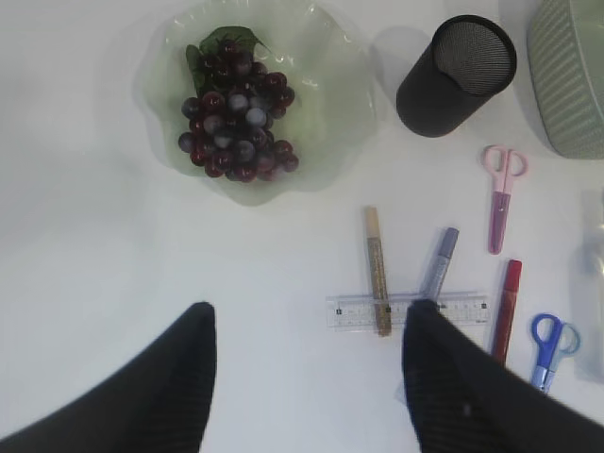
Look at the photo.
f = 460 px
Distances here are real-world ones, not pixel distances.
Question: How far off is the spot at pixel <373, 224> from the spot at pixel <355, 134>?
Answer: 93 millimetres.

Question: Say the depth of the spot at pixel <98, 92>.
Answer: 475 millimetres.

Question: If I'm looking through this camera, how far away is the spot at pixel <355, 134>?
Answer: 463 millimetres.

